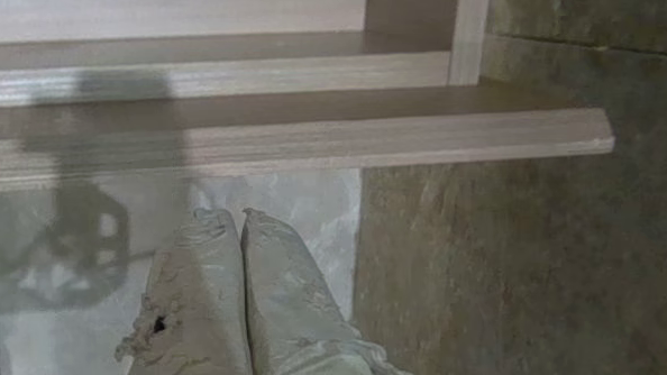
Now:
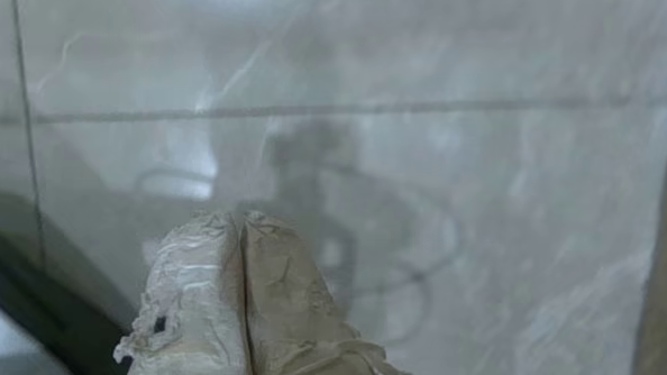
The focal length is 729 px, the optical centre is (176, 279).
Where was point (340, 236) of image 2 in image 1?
[115, 210]
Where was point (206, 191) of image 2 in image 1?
out of view
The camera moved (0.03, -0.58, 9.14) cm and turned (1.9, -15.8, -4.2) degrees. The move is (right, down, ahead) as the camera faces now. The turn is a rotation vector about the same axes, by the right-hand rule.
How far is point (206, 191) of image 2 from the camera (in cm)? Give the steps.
Match in image 1: out of view, so can't triangulate
Estimated depth ≈ 68.4 cm
